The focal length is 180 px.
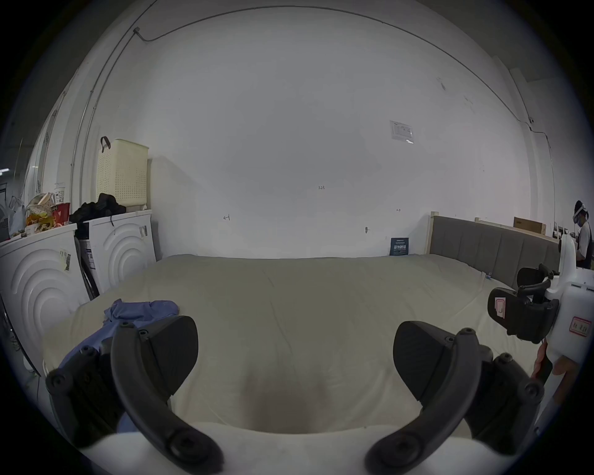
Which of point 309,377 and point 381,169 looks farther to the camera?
point 381,169

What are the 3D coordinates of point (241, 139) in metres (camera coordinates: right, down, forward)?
(-0.381, -0.673, 1.035)

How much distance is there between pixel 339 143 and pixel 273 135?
452mm

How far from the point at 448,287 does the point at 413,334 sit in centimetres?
85.0

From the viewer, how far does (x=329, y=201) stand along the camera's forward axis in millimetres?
1143

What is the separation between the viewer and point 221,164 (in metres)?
1.061

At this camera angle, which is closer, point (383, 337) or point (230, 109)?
point (383, 337)

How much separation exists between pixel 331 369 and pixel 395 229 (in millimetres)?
1164

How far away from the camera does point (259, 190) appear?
1.109 m

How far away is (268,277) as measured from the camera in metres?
0.815

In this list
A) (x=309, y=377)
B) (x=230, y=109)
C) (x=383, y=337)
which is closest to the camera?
(x=309, y=377)

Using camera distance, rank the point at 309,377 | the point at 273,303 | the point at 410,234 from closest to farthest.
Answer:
1. the point at 309,377
2. the point at 273,303
3. the point at 410,234

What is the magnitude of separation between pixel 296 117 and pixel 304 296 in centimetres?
111.5

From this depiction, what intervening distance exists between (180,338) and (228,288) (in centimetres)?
67.3

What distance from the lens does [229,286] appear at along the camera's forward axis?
696mm

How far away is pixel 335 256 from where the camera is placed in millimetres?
1216

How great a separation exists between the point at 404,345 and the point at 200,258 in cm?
119.6

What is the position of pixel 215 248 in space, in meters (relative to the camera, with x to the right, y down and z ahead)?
(-0.589, 0.070, 1.168)

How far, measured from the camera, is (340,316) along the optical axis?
511 millimetres

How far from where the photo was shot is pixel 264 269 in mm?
917

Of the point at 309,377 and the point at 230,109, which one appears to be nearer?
the point at 309,377

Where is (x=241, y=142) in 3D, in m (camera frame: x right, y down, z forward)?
(-0.380, -0.650, 1.040)

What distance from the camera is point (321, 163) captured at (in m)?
1.092
